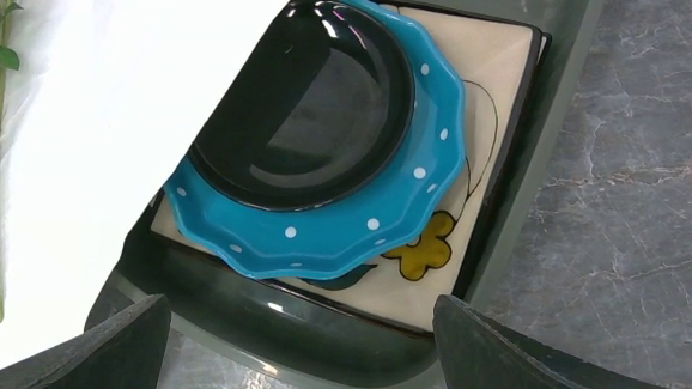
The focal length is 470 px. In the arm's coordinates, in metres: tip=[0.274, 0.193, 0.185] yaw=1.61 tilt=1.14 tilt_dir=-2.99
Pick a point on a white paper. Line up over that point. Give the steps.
White paper: at (132, 42)
Spot straight below the gripper: (365, 336)
Error right in the picture ≈ -0.163 m
Error up in the picture ≈ 0.220 m
Picture right, in the arm's axes = (cos(yaw), sin(yaw)) = (cos(1.61), sin(1.61)) = (-0.039, 0.999)
Picture up, in the arm's axes = (-sin(yaw), cos(yaw)) = (-0.999, -0.039)
Move = error right × picture right + error up × picture up = -0.163 × (-0.039, 0.999) + 0.220 × (-0.999, -0.039) = (-0.213, -0.171) m
New position = tip + move = (0.274, 0.193) + (-0.213, -0.171) = (0.061, 0.022) m
Distance to move = √((-0.213)² + (-0.171)²) = 0.273 m
Lined up before moving (within 0.02 m)? 0.273 ≥ 0.02, so no
